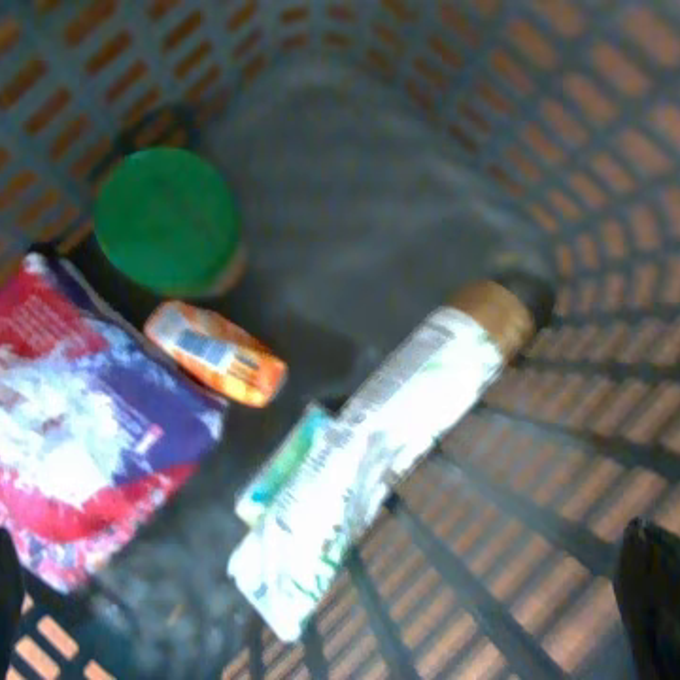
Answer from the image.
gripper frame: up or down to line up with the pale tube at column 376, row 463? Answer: To aim directly at the pale tube at column 376, row 463, the end effector must shift, in its own frame, down.
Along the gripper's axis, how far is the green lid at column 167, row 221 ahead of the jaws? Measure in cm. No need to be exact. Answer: The green lid at column 167, row 221: 22 cm.
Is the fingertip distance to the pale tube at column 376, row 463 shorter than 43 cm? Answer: Yes.
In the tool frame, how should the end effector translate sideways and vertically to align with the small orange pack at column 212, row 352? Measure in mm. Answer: Move the gripper 56 mm left and 70 mm down.
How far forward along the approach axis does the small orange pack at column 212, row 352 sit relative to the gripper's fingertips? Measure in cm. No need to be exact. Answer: 21 cm or so.
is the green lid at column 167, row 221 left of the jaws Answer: Yes.
